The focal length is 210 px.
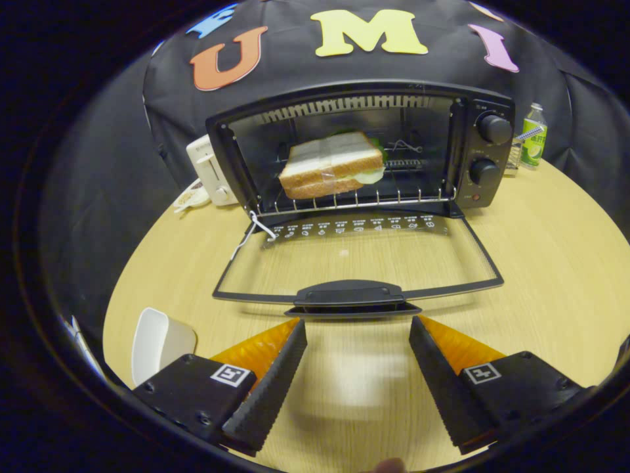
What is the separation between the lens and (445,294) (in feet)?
0.45

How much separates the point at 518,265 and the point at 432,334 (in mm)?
165

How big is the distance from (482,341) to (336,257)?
0.595 ft

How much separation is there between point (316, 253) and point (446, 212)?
16.7 cm

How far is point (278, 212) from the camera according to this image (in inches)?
10.58

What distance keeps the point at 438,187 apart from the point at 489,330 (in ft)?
0.64

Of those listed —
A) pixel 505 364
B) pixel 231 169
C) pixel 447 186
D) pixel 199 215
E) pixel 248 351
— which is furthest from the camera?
pixel 199 215

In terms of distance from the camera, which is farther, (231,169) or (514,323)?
(231,169)

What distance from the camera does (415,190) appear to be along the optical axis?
245mm

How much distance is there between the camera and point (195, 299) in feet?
0.76

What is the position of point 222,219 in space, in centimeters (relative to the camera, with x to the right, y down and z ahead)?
(-17.4, -3.5, 36.4)

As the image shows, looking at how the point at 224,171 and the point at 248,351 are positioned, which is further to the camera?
the point at 224,171

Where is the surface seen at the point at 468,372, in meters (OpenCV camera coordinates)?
(0.058, 0.065, 0.050)

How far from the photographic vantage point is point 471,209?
0.765 feet

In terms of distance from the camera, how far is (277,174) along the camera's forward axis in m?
0.34

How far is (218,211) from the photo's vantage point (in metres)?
0.39

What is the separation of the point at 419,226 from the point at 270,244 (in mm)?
191

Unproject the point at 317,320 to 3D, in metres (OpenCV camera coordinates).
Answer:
(0.000, 0.089, 0.182)

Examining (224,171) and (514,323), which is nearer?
(514,323)

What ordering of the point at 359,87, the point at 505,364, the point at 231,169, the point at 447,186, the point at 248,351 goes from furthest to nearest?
the point at 231,169 → the point at 447,186 → the point at 359,87 → the point at 248,351 → the point at 505,364

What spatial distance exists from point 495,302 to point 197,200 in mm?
563

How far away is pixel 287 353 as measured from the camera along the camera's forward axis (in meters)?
0.10

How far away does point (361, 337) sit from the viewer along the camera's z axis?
0.16 meters
